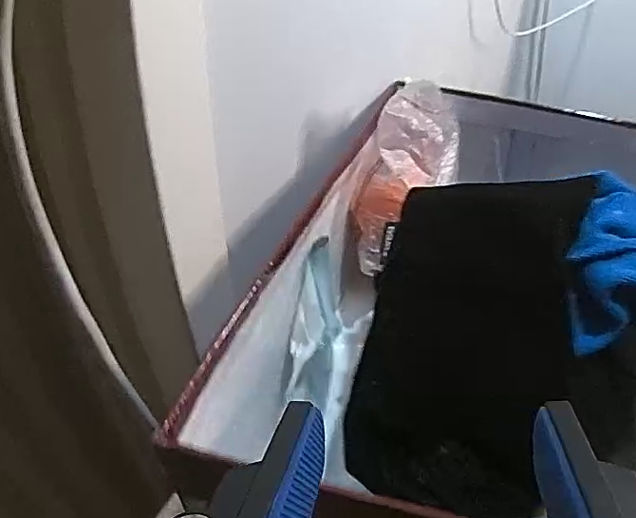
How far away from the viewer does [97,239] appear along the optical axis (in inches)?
8.47

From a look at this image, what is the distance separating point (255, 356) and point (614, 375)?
0.149m

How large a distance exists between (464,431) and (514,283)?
2.55 inches

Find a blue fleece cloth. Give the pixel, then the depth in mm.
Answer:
(617, 262), 234 mm

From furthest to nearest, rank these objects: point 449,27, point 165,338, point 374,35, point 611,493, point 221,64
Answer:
point 449,27, point 374,35, point 165,338, point 221,64, point 611,493

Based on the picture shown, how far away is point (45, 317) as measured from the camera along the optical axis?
0.284 m

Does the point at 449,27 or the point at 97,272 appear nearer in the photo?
the point at 97,272

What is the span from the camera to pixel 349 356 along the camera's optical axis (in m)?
0.275

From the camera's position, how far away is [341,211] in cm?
29.9

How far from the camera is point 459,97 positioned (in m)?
0.364

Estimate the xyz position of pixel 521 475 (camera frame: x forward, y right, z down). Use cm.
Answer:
(18.7, 6.9, 7.7)

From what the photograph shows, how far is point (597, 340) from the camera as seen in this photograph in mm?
229

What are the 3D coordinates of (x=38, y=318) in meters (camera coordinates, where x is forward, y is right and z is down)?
(0.280, -0.148, 0.030)

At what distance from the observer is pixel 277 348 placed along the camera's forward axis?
0.241 meters

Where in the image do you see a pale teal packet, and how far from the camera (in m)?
[318, 329], 0.270 m

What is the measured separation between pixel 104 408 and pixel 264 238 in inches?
6.35

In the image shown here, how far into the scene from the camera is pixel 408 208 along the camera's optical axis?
27.8 centimetres

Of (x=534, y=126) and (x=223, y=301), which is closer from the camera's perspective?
(x=223, y=301)

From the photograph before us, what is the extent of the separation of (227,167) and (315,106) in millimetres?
76

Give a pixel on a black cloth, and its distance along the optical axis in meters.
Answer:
[470, 338], 0.221 meters
